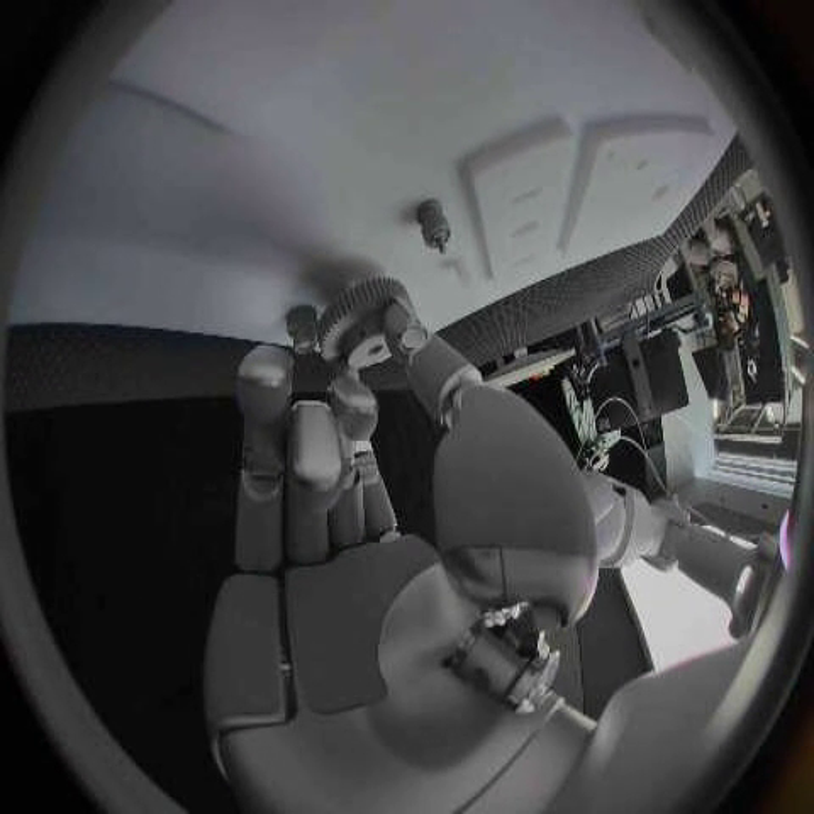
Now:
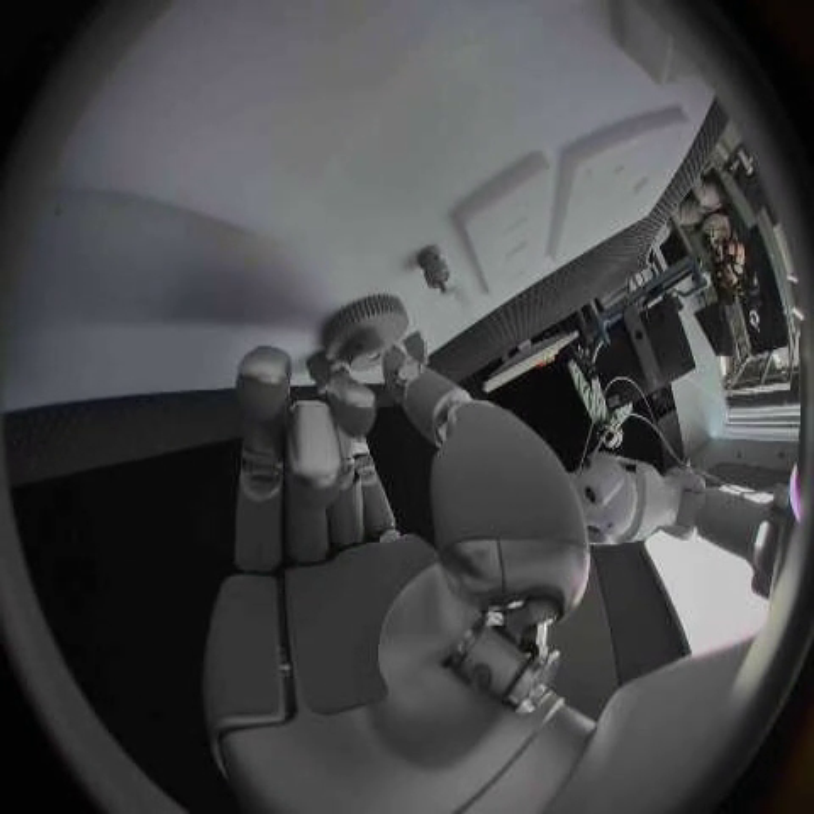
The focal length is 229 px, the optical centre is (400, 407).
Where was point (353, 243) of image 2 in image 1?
[345, 175]
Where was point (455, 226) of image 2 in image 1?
[461, 182]
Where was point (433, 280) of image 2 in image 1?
[431, 237]
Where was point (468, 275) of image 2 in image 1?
[472, 249]
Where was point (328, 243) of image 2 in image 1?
[316, 169]
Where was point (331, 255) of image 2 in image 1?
[319, 185]
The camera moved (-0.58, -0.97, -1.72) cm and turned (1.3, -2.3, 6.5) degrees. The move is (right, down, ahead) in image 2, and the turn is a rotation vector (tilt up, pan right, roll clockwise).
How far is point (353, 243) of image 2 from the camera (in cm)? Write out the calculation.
In image 1: (345, 175)
Lens distortion: too large to triangulate
Depth: about 8.8 cm
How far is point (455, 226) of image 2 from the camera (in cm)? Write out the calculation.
In image 1: (461, 182)
Lens distortion: too large to triangulate
Depth: about 10.1 cm
